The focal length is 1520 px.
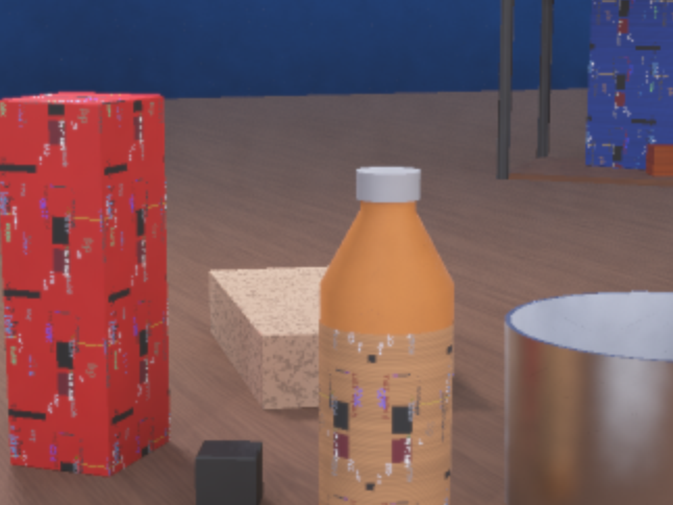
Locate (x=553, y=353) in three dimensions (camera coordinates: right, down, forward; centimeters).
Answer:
(10.3, 4.8, 72.0)

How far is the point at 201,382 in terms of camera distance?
3.366ft

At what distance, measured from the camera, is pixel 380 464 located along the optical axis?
70.3 cm

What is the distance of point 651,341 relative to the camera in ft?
2.800

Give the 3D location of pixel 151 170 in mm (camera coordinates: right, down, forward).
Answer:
(-103, -45, 847)

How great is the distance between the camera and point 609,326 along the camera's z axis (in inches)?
33.49

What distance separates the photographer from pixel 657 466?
69.8cm

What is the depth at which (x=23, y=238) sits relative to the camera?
0.816m

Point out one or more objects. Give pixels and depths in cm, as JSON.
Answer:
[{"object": "block", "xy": [230, 478], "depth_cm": 75.8}, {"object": "box", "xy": [84, 278], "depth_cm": 80.7}]

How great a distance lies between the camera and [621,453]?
703 millimetres

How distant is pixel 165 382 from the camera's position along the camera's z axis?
34.60 inches
